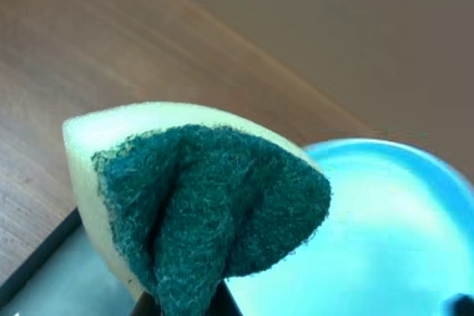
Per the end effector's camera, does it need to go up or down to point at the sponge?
Up.
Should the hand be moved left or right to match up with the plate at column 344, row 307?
Right.
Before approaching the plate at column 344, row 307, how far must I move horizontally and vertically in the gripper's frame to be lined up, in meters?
0.110 m right, 0.147 m down.
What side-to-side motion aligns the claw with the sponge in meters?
0.004 m right.
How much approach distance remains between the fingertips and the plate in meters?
0.136 m.
